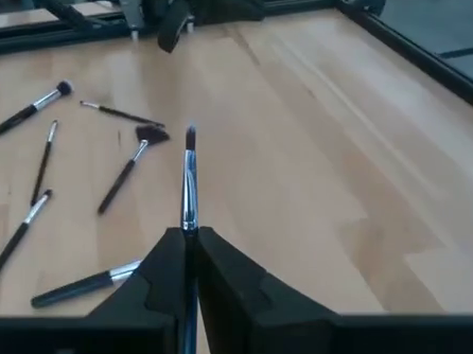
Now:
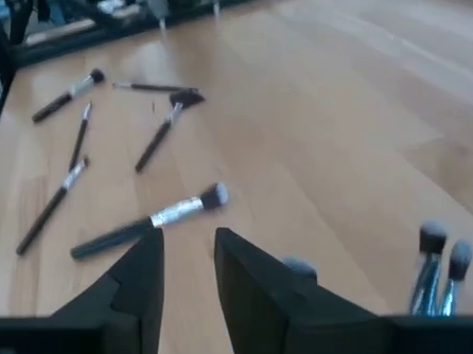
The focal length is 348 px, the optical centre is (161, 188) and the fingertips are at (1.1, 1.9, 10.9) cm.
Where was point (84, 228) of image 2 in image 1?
[44, 274]
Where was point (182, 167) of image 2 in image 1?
[143, 216]
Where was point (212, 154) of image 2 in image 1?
[172, 205]
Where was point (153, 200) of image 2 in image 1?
[112, 252]
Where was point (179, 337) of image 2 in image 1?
out of view
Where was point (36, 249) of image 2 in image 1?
out of view
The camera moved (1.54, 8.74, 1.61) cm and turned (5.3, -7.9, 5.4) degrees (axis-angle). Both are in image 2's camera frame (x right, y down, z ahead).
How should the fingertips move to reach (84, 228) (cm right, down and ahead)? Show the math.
Same point in image 1: (44, 274)
Lens distortion: small
Corrected for the turn = (44, 274) rotated by (-5.3, 7.9, -5.4) degrees = (103, 314)
Shift in y = 314 − 228 = 86 px
Pixels from centre = 314 − 188 = 126 px
Depth = (focal length × move down − pixels from centre × move ahead) / shift = (348 × 8.74 − 126 × 1.61) / 86 = (3041.52 − 202.86) / 86 = 2838.66 / 86 = 33.0 cm
Right of the camera = (x − centre x) × depth / focal length = (84 − 161) × 33.0 / 348 = -7.3 cm
Down from the camera = (y − centre y) × depth / focal length = (228 − 188) × 33.0 / 348 = 3.8 cm
From the fingertips = (right, down, depth) − fingertips = (-7.3, 3.8, 33.0) − (1.1, 1.9, 10.9) = (-8.4, 1.9, 22.1) cm
Between the fingers? no
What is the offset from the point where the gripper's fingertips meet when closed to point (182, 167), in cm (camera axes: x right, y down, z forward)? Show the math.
Same point in image 1: (143, 216)
Lens distortion: small
Corrected for the turn = (143, 216) rotated by (-5.3, 7.9, -5.4) degrees = (195, 248)
Shift in y = 248 − 167 = 81 px
Pixels from centre = 248 − 188 = 60 px
Depth = (focal length × move down − pixels from centre × move ahead) / shift = (348 × 8.74 − 60 × 1.61) / 81 = (3041.52 − 96.6) / 81 = 2944.92 / 81 = 36.4 cm
Right of the camera = (x − centre x) × depth / focal length = (182 − 161) × 36.4 / 348 = 2.2 cm
Down from the camera = (y − centre y) × depth / focal length = (167 − 188) × 36.4 / 348 = -2.2 cm
From the fingertips = (right, down, depth) − fingertips = (2.2, -2.2, 36.4) − (1.1, 1.9, 10.9) = (1.1, -4.1, 25.5) cm
Between the fingers? no
